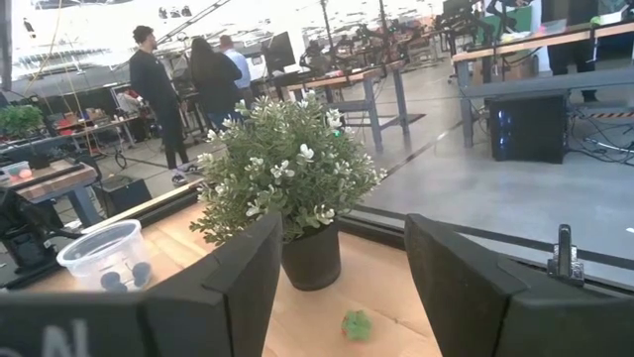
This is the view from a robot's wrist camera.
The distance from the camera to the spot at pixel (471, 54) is 260 cm.
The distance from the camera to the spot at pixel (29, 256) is 58 cm.
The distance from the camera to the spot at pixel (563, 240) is 30 cm.
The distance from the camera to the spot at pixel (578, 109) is 259 cm.
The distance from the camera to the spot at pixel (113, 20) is 397 cm.
